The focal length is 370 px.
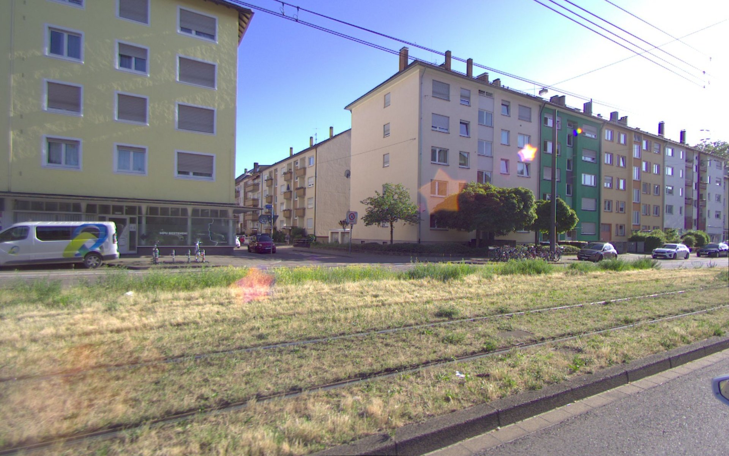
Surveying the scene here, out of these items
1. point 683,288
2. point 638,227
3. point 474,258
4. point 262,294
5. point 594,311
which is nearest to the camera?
point 594,311

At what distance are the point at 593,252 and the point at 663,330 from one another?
26.9 meters

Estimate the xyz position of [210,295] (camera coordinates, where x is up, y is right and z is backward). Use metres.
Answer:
(-1.31, -3.32, -7.91)

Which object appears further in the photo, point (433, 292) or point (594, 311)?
point (433, 292)

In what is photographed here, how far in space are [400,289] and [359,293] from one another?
46.7 inches

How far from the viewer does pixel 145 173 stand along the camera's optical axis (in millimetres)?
21806

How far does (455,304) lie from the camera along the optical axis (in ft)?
25.4

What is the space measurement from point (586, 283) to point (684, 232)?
5324 cm

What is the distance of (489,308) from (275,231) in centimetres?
5332

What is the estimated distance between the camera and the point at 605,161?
159 feet

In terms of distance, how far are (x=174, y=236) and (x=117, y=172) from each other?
4559mm

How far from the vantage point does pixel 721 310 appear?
25.1 feet

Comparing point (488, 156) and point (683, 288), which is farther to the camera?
point (488, 156)

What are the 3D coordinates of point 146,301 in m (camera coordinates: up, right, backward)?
(-1.34, -4.37, -7.41)

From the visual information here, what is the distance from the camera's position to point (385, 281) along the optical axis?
10.3 metres

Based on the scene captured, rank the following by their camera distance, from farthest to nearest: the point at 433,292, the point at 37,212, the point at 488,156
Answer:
the point at 488,156 > the point at 37,212 > the point at 433,292

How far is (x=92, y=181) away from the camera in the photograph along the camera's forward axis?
2054 centimetres

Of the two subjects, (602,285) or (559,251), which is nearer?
(602,285)

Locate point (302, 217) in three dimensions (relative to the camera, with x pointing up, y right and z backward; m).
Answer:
(1.92, -9.75, -56.28)

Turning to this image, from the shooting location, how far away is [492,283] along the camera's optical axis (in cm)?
1114

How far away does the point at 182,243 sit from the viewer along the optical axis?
22775mm

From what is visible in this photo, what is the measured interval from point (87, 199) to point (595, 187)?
50496 mm

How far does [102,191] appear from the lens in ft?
68.2
